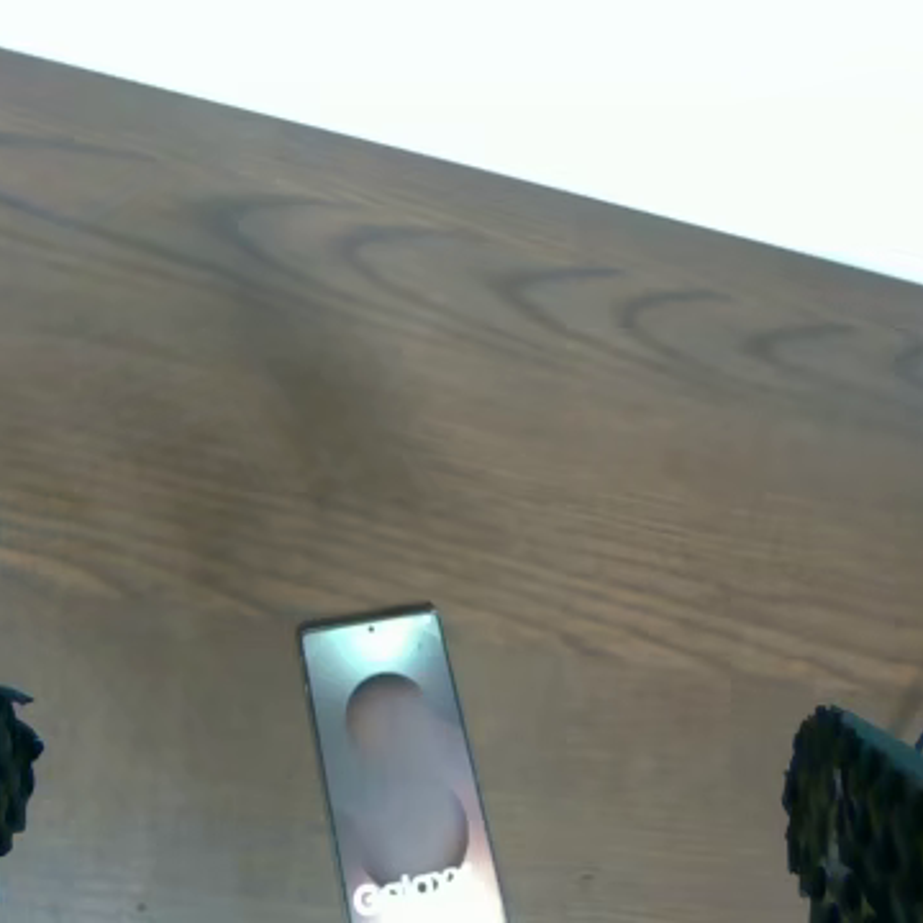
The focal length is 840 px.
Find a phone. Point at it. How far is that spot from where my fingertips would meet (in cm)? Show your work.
Where the fingertips would meet: at (400, 756), depth ≈ 9.5 cm
Phone: at (388, 726), depth ≈ 42.8 cm
Ahead = object depth - fingertip depth = 42.8 - 9.5 = 33.3 cm
Right of the fingertips ≈ -1.0 cm
Down from the fingertips ≈ 10.2 cm
Straight-line distance = √(ahead² + right² + down²) = √(33.3² + (-1.0)² + 10.2²) = 34.8 cm
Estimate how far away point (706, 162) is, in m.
0.596
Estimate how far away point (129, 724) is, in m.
0.397
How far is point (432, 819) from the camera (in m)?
0.415
